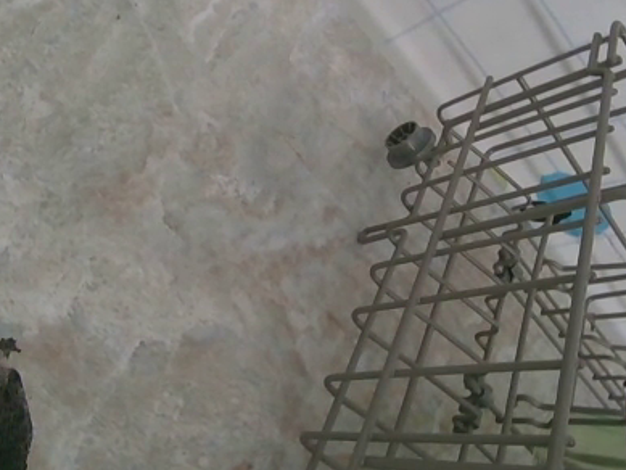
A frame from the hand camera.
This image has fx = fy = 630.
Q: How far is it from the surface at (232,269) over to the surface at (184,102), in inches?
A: Roughly 3.6 in.
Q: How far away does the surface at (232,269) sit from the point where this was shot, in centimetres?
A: The surface at (232,269) sits about 32.8 cm away.
